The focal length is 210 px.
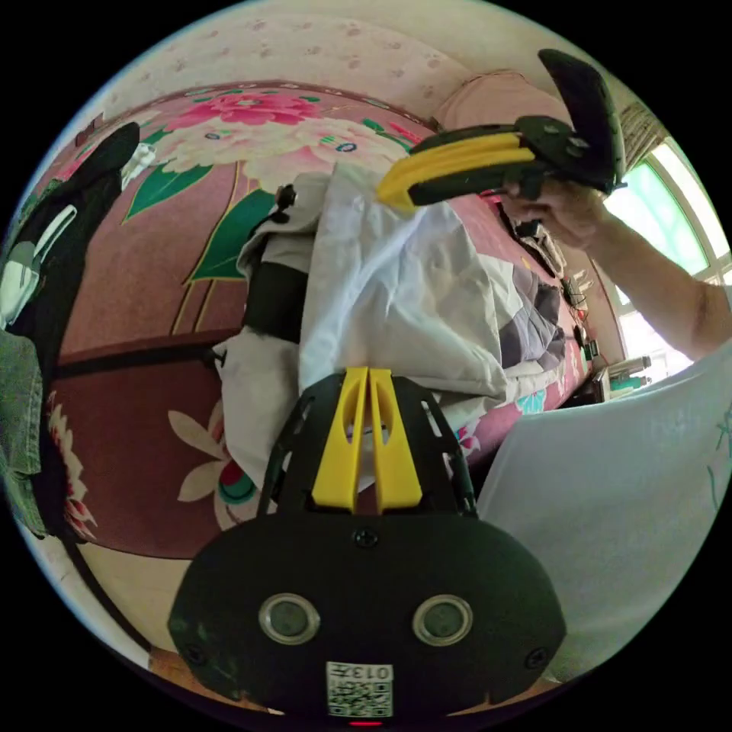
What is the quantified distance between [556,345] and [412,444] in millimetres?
538

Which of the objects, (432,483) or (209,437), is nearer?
(432,483)

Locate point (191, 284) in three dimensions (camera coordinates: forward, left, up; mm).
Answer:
(170, 189, 93)

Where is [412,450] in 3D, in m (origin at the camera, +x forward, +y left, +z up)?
(0.076, -0.016, -0.029)

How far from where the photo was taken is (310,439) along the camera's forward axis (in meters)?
0.080

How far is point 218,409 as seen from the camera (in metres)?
0.164

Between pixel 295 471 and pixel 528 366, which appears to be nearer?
pixel 295 471

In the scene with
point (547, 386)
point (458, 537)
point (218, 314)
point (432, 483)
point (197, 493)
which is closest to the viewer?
point (458, 537)

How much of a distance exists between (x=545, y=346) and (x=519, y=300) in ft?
0.362

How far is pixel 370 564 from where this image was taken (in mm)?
40

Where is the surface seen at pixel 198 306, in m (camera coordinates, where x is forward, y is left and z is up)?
(0.170, 0.172, 0.067)

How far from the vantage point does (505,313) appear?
268 mm

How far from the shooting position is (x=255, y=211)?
0.724 feet

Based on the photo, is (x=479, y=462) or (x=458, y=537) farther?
(x=479, y=462)

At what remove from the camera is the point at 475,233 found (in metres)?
0.471

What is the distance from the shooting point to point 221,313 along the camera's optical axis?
0.181 metres

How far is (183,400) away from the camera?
150mm

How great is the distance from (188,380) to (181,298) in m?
0.088

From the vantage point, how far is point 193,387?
0.515 feet

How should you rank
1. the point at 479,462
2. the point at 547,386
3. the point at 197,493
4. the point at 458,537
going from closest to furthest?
the point at 458,537, the point at 197,493, the point at 479,462, the point at 547,386

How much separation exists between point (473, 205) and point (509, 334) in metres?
0.638

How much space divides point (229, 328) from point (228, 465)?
0.423ft

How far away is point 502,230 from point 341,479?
37.54 inches
